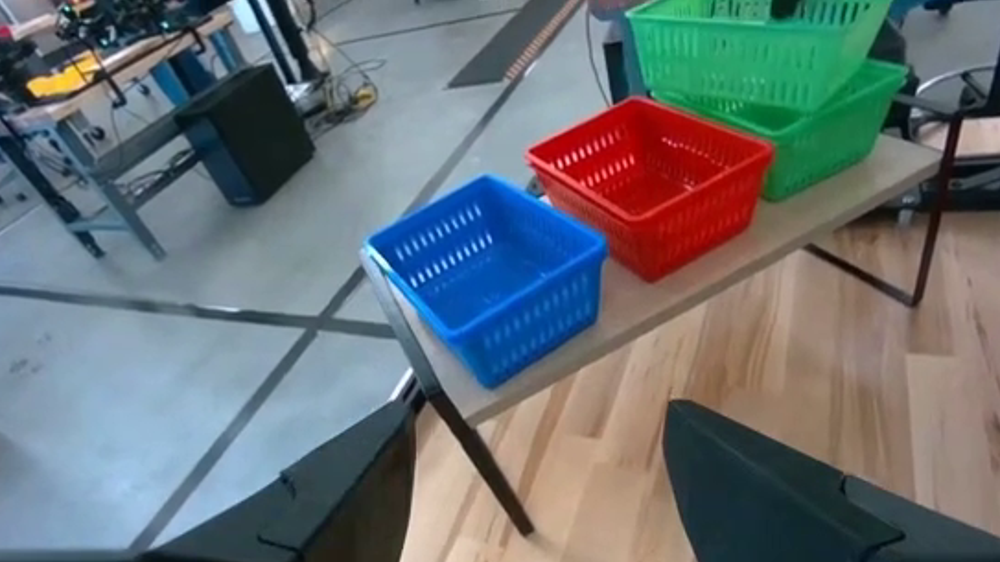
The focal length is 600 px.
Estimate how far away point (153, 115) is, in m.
3.415
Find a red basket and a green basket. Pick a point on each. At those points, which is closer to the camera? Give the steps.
Red basket: pixel (649, 172), depth: about 50.2 cm
Green basket: pixel (722, 54), depth: about 41.7 cm
Compare the depths: 41.7 < 50.2
Closer to the camera: green basket
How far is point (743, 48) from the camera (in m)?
0.402
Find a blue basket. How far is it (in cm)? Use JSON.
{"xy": [494, 262], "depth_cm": 46.6}
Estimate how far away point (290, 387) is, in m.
2.077
